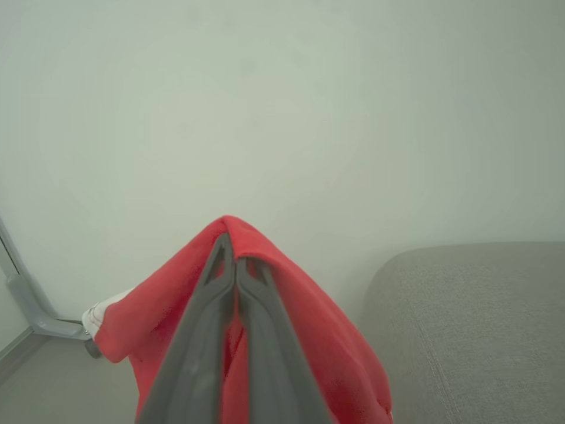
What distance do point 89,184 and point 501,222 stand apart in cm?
79.3

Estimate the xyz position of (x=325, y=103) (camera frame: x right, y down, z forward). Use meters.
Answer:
(0.067, -0.171, 0.474)

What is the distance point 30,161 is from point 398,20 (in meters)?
0.742

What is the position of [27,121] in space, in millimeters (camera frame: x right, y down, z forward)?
(-524, -191, 531)

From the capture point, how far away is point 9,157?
0.566 metres

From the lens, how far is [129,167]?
549mm

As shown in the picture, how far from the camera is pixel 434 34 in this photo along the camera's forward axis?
0.425 m

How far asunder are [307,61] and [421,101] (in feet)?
0.592

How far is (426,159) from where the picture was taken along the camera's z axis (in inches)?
19.36

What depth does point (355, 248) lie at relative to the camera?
1.864 feet

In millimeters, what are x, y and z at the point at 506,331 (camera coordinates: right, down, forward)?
(224, 119, 293)

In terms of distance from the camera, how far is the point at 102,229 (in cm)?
61.4

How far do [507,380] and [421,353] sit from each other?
0.078 meters

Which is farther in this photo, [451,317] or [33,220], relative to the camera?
[33,220]

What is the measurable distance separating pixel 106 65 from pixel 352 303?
0.662 metres

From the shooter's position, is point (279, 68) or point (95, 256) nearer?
point (279, 68)

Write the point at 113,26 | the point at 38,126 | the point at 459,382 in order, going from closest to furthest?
the point at 459,382 → the point at 113,26 → the point at 38,126

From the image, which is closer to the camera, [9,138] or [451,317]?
[451,317]

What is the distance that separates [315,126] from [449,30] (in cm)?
21.5

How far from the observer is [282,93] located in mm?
474

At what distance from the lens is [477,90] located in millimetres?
447

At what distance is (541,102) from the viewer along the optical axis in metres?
0.443

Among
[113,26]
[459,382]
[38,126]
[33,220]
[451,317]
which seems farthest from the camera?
[33,220]
